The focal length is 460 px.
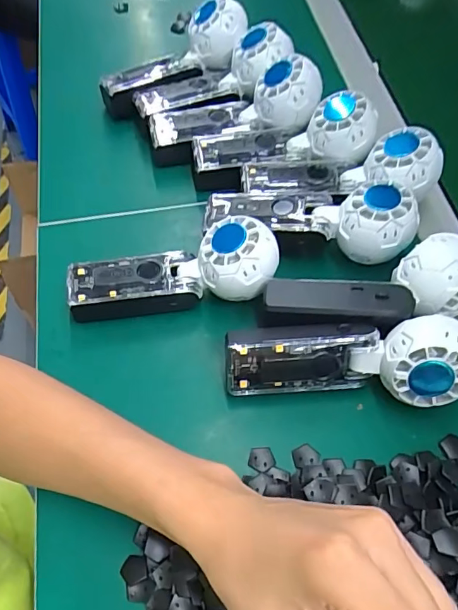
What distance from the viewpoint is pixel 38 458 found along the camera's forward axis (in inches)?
10.35

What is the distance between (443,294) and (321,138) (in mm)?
196

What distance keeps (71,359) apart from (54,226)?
0.149 metres

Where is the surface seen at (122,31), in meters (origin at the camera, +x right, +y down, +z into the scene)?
(-0.143, -0.336, 0.689)

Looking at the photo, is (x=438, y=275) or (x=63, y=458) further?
(x=438, y=275)

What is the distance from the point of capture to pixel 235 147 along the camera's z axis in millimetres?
473

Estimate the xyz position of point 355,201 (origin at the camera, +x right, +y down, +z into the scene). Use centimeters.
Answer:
(9.7, -7.3, 40.4)

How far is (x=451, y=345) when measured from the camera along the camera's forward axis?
0.313 metres

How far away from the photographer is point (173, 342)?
0.384 meters

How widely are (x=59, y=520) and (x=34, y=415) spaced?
0.099 m

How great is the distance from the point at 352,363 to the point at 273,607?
0.644 feet

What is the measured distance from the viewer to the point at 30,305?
1.047 metres

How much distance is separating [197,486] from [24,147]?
1718mm

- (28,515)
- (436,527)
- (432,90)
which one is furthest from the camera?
(432,90)

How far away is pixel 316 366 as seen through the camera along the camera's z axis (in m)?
0.334

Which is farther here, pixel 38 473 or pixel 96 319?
pixel 96 319

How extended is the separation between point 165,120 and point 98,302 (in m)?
0.230

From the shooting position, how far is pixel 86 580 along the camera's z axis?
0.950 feet

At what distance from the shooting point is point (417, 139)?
0.440 m

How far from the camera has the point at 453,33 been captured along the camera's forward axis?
2.808ft

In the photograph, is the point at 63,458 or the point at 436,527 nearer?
the point at 63,458

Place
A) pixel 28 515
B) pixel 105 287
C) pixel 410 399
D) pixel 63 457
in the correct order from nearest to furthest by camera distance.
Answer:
pixel 63 457 < pixel 410 399 < pixel 105 287 < pixel 28 515

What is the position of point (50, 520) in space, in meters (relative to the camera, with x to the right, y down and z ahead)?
(-0.131, 0.159, 0.303)
